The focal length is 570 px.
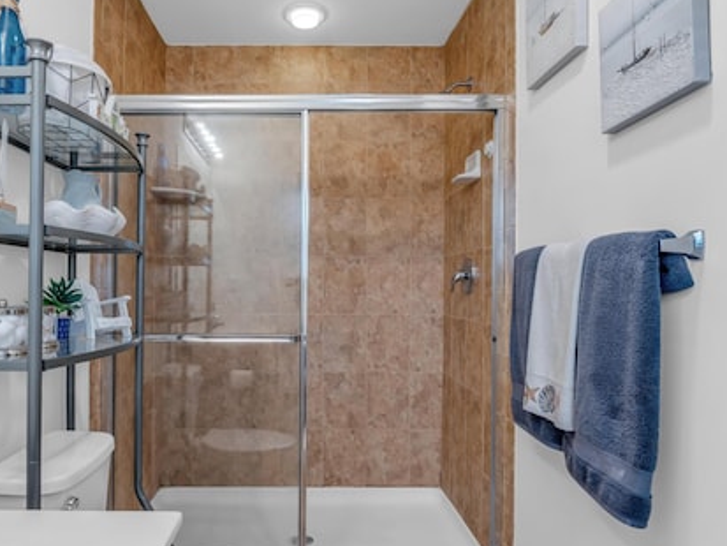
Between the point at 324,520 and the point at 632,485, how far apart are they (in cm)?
185

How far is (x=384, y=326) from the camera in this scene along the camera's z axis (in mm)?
3088

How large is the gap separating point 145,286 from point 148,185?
1.28ft

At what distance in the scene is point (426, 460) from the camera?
10.1 ft

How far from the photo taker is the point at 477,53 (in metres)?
2.56

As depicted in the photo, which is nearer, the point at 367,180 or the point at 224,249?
the point at 224,249

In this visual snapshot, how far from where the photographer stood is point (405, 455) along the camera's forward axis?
10.1 feet

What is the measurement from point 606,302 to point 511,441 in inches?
38.2

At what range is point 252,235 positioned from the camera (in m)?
2.19

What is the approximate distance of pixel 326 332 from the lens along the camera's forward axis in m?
3.06

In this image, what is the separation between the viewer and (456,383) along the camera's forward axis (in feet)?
9.30

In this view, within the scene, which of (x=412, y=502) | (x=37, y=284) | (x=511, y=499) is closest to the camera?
(x=37, y=284)

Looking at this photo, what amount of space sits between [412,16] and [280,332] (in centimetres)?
167

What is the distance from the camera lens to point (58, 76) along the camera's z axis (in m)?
1.27

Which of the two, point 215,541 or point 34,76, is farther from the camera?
point 215,541

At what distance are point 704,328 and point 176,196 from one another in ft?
5.76

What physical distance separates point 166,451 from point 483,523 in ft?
4.29

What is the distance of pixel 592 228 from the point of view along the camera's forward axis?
1554 millimetres

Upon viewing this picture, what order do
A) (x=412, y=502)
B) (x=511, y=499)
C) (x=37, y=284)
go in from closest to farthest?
(x=37, y=284) → (x=511, y=499) → (x=412, y=502)

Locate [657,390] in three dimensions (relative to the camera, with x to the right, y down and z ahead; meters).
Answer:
(0.56, 0.23, 1.16)

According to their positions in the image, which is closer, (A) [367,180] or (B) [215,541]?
(B) [215,541]

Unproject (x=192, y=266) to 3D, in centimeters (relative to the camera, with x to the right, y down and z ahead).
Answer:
(-67, -2, 217)

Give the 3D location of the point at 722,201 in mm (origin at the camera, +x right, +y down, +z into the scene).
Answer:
(632, -126, 1100)
